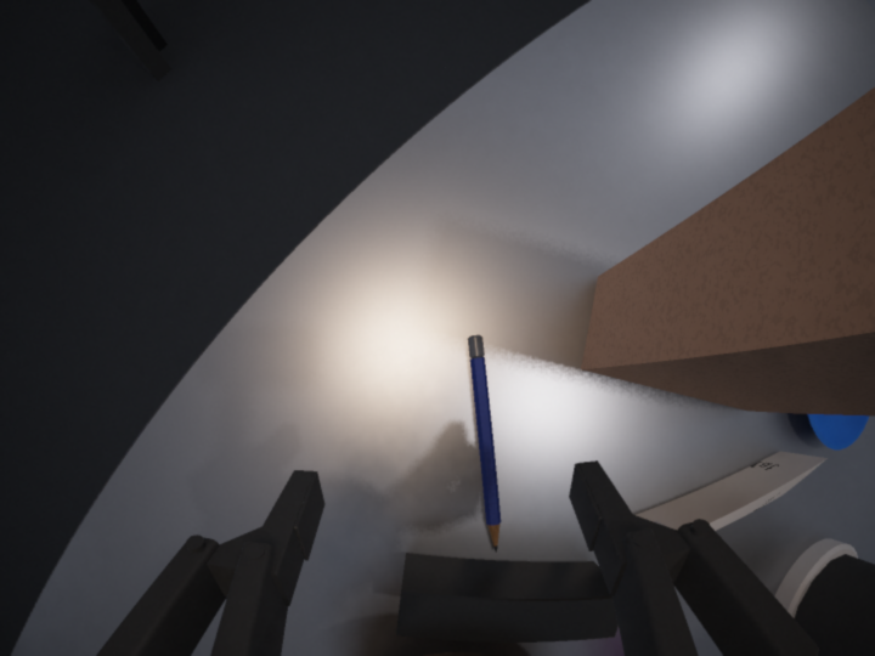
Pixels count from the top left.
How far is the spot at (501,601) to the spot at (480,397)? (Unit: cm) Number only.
9
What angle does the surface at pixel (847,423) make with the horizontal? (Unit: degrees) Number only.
39
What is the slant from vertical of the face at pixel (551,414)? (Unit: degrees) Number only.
90
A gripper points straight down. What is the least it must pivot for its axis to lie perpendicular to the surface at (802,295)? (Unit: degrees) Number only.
90
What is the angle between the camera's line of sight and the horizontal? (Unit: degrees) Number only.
83
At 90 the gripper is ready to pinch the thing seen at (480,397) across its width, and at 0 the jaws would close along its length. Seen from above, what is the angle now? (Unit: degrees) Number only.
86
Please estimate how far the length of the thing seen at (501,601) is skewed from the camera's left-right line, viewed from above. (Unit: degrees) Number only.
7
